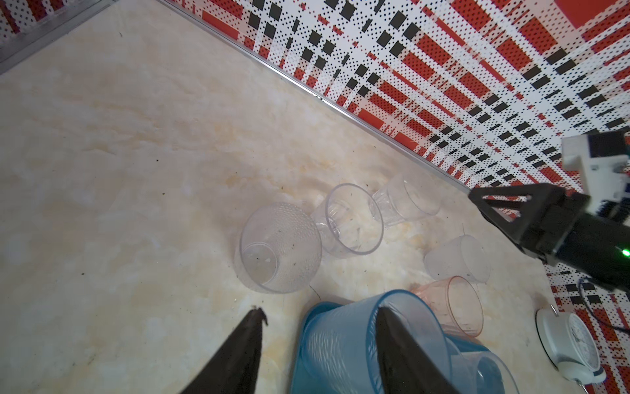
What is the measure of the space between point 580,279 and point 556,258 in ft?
1.884

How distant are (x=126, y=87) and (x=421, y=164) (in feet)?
1.972

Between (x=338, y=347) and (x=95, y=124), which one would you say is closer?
(x=338, y=347)

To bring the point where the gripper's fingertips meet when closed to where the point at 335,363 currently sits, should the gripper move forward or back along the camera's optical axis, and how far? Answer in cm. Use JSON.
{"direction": "forward", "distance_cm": 9.0}

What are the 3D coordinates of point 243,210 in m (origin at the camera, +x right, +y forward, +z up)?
(-0.100, 0.296, -0.020)

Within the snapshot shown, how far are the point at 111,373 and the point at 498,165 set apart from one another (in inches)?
31.68

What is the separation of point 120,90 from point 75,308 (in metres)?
0.238

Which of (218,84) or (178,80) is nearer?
(178,80)

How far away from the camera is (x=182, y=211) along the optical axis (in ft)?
0.856

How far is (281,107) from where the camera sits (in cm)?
40.3

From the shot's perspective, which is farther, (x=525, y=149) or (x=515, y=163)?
(x=515, y=163)

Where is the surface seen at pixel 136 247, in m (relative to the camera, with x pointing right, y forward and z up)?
(-0.188, 0.228, -0.051)

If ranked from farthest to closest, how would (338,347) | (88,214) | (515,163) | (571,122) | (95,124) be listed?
(515,163) > (571,122) > (95,124) > (88,214) > (338,347)

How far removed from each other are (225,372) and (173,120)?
0.324 m

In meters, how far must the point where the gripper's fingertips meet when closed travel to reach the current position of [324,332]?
0.144

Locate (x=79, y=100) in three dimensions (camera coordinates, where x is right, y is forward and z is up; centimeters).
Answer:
(-27.6, 25.5, 10.1)

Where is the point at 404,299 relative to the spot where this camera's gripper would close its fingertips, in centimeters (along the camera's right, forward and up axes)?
(7.3, 9.4, -3.3)

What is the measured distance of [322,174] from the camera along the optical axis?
0.388m

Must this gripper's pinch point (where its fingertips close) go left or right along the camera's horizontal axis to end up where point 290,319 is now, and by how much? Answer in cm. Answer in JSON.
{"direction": "left", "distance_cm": 3.4}

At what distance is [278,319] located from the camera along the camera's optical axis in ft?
0.866

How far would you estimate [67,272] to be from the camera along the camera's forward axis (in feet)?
0.651

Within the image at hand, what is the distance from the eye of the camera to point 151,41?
0.329 meters

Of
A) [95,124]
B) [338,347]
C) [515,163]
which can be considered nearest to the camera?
[338,347]

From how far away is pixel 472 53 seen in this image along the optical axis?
399mm

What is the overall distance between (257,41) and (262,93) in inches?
5.00

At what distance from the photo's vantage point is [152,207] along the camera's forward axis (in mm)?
248

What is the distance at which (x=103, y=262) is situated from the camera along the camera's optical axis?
0.695ft
